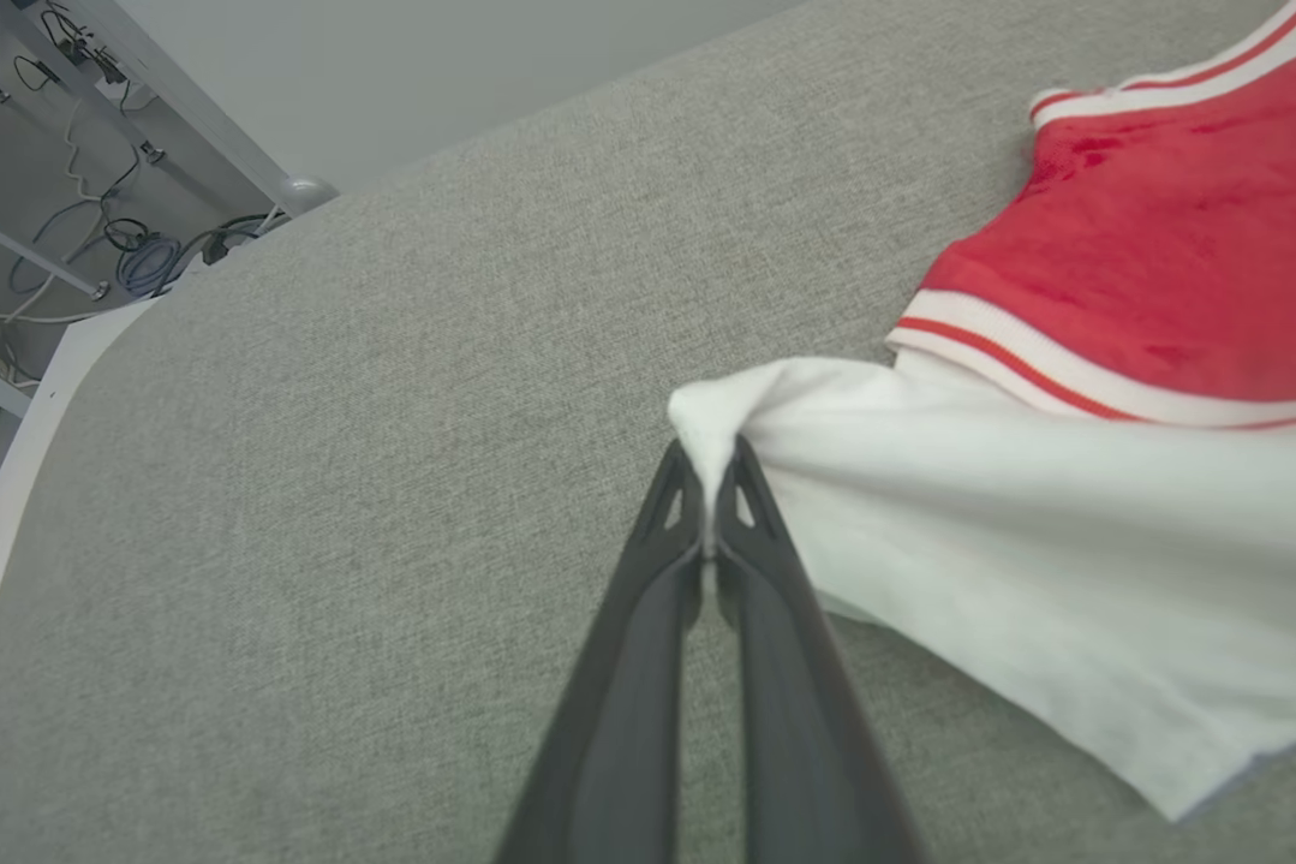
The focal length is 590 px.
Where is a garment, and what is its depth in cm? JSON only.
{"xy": [1180, 578], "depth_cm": 9.9}
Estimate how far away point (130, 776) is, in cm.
15.2
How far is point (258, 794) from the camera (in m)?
0.139
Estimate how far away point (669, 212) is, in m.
0.189
